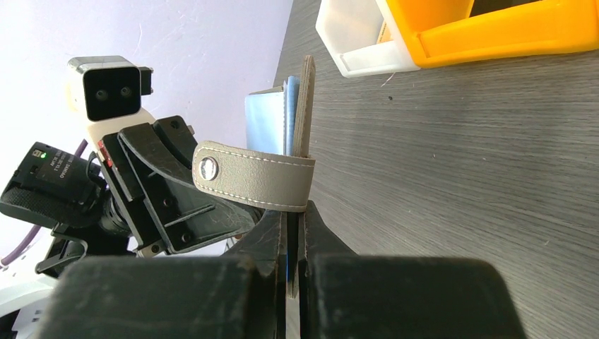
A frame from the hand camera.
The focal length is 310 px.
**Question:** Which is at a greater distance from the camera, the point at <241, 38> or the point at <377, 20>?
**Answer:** The point at <241, 38>

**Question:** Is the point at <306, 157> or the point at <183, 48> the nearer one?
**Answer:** The point at <306, 157>

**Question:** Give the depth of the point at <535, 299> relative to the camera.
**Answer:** 0.173 m

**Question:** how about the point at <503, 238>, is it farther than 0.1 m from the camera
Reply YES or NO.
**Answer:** YES

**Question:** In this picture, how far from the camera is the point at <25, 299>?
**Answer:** 0.328 m

